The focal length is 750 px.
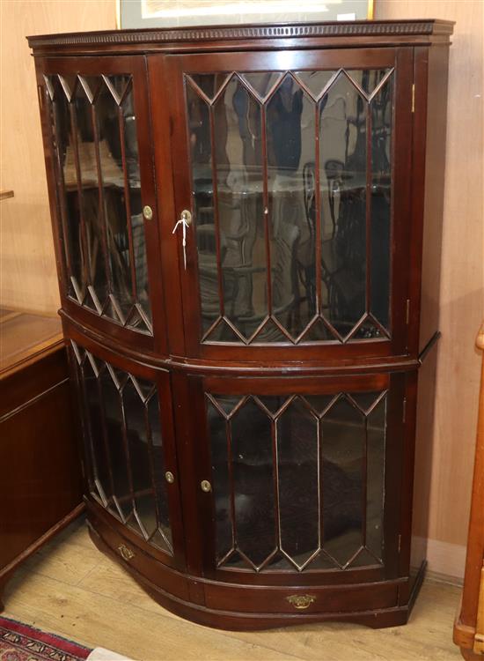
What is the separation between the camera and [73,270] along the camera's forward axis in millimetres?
1925

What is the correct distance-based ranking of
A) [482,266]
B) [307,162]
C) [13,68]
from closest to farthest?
[307,162] < [482,266] < [13,68]

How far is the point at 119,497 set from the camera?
203 centimetres

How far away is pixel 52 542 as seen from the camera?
230cm

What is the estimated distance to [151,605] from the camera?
202 centimetres

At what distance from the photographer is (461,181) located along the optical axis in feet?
5.73

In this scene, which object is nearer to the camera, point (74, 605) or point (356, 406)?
point (356, 406)

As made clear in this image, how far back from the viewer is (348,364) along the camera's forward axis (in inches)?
63.7

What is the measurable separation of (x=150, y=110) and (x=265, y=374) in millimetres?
604

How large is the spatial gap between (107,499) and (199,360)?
0.65m

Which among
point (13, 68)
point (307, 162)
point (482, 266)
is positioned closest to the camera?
point (307, 162)

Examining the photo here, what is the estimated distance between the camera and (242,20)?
1.78 m

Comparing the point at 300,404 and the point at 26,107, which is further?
the point at 26,107

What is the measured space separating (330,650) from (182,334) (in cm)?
89

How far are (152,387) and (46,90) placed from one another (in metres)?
0.76

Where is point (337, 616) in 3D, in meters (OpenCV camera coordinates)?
(0.24, 0.72, 1.87)

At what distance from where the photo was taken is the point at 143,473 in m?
1.92

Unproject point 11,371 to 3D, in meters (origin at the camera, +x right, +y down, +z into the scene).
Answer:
(-0.61, 0.11, 1.97)

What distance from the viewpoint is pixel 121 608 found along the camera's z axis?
2016 millimetres

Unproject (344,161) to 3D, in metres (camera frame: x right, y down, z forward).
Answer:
(0.20, -0.34, 1.48)

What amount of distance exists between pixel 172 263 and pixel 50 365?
0.67 metres

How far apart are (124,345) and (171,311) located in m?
0.20

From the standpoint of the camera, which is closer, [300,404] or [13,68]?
[300,404]
